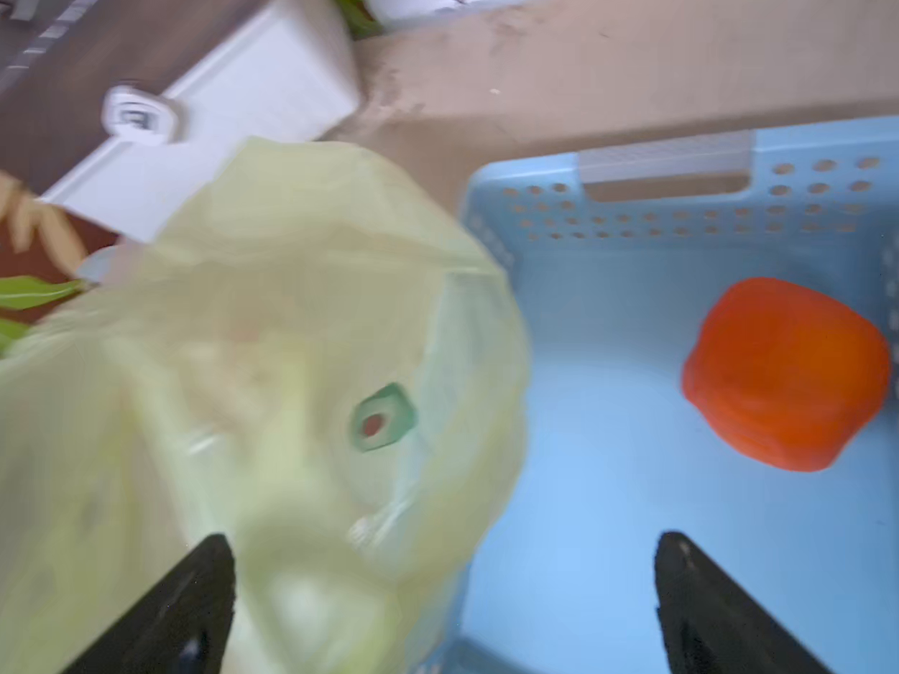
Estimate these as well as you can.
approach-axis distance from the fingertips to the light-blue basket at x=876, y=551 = 7.8 cm
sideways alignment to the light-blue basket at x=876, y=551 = Right 18.7 cm
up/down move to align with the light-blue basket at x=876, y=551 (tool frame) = Down 10.0 cm
